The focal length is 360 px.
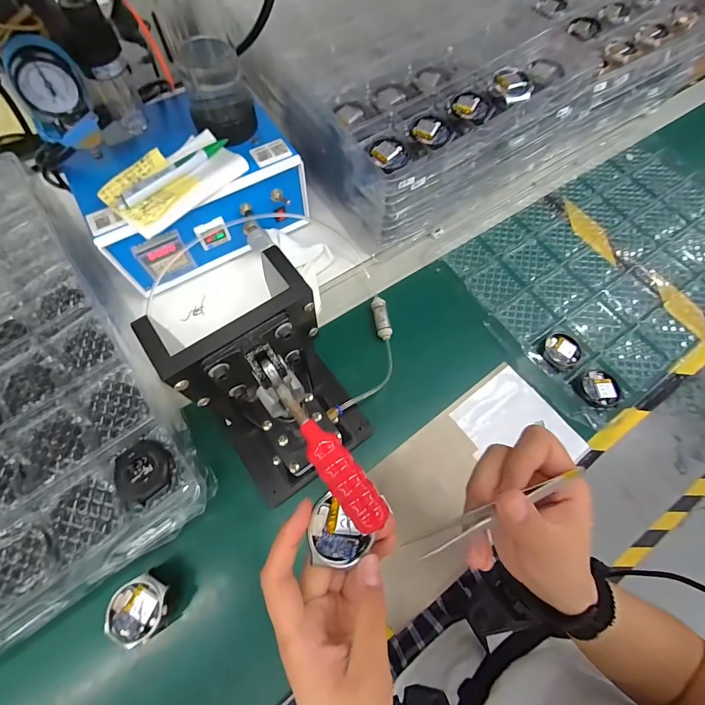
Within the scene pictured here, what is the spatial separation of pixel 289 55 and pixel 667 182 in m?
0.573

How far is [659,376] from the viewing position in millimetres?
434

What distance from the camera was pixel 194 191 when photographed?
36.1 centimetres

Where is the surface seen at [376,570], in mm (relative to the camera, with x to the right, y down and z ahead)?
(15, 134, 226)

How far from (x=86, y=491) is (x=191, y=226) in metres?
0.275

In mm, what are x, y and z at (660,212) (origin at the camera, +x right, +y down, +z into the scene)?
(449, -206, 527)

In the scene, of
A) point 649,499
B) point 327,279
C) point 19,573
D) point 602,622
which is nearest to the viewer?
point 602,622

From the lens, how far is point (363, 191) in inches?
16.07

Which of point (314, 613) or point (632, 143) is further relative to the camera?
point (632, 143)

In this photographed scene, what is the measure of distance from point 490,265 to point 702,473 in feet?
3.738

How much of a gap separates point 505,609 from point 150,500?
0.932ft

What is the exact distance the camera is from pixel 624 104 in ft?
1.734

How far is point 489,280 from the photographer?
48.2 centimetres

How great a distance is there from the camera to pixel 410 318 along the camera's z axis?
470 millimetres

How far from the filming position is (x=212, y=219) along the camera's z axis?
401 millimetres

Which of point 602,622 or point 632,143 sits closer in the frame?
point 602,622

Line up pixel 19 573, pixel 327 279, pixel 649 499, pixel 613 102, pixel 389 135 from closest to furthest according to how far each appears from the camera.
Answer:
pixel 19 573 → pixel 389 135 → pixel 327 279 → pixel 613 102 → pixel 649 499

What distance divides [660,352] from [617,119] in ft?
1.253

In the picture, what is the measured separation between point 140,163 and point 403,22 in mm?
370

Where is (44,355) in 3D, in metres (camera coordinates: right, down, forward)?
(-0.297, 0.002, 0.346)

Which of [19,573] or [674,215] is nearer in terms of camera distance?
[19,573]

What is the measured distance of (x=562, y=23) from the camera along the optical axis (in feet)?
1.780

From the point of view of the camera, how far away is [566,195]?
54.2 cm
